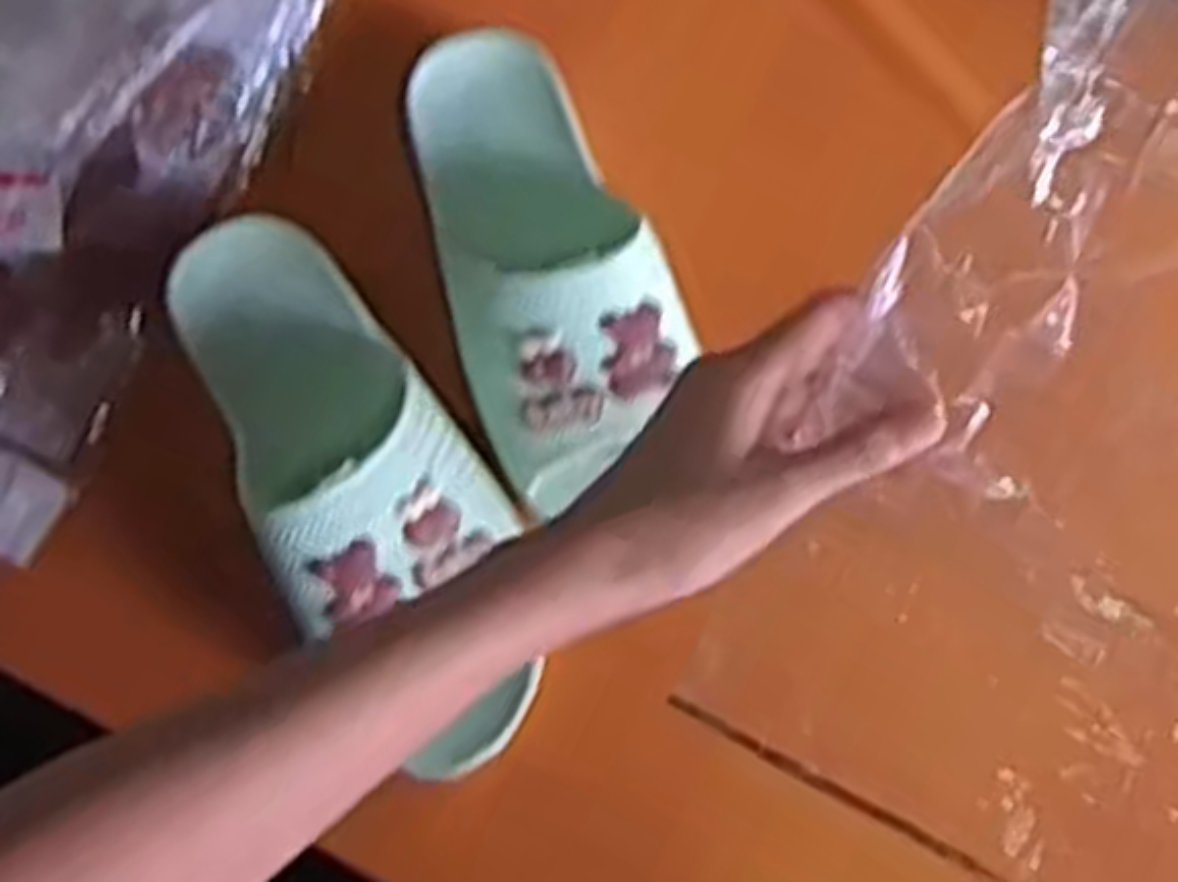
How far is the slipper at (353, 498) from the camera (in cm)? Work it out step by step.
Opposite edges: (184, 247), (520, 728)
Actual span parallel to the image plane ≈ 23.9 cm
Span in pixels = √((520 - 184)² + (728 - 247)²) = 587 px
Focal length ≈ 1590 px
Depth = focal length · actual span / span in pixels = 1590 · 23.9 / 587 = 64.7 cm
